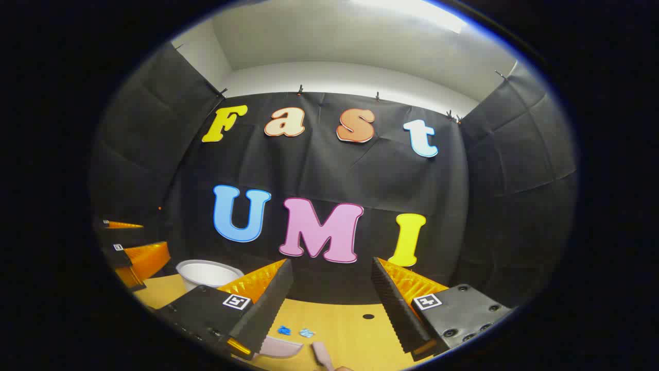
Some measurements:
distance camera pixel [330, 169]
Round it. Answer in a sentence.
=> From the lens, pixel [330, 169] is about 29 inches away.
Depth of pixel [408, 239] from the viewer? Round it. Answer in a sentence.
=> The distance between the lens and pixel [408, 239] is 27 inches.
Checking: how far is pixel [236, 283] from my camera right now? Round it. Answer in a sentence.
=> In camera coordinates, pixel [236, 283] has a depth of 3 inches.
